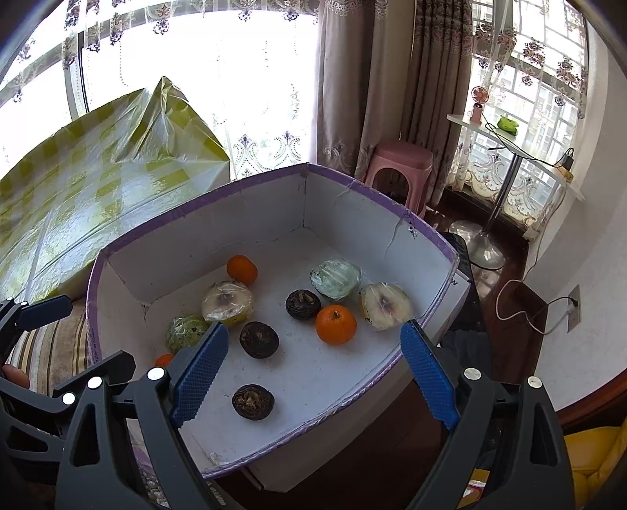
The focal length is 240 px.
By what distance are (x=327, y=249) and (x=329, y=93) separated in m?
0.843

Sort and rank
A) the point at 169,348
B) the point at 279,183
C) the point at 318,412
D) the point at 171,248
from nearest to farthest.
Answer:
the point at 318,412 → the point at 169,348 → the point at 171,248 → the point at 279,183

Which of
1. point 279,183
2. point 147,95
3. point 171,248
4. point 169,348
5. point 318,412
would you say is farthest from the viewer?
point 147,95

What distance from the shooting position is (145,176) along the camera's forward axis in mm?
314

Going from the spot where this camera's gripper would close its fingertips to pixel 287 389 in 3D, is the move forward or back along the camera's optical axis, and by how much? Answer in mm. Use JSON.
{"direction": "forward", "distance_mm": 92}

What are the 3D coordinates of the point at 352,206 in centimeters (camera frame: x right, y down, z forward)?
(4.8, -7.0, 30.6)

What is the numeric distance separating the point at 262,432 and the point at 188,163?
0.390 metres

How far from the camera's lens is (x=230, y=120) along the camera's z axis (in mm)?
818

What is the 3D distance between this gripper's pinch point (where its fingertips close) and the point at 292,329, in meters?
0.151

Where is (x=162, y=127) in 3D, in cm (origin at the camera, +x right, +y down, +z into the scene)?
(-29.1, -25.2, 33.8)

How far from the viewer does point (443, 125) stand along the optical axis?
1.068 metres

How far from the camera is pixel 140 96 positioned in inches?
16.99

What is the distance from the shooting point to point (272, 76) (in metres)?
0.774

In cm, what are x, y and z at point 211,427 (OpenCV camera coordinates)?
(-10.5, 16.8, 18.3)

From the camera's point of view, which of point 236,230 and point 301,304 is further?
point 236,230

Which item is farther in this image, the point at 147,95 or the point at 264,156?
the point at 264,156

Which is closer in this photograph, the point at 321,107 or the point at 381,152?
the point at 321,107

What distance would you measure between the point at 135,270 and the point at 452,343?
1.003 meters

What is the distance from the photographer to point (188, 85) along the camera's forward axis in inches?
23.75

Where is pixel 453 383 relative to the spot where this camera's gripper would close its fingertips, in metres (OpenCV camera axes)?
(0.045, 0.005, -0.066)

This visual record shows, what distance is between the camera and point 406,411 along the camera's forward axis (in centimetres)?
67.6

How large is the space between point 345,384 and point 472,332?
0.886m

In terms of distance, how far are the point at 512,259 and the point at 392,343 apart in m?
1.527

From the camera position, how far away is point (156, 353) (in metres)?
0.231

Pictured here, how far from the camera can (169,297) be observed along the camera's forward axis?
0.286 m

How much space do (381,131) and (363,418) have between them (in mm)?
1121

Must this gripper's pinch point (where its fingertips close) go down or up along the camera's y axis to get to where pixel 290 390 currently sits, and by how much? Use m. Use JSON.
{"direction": "down", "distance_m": 0.097}
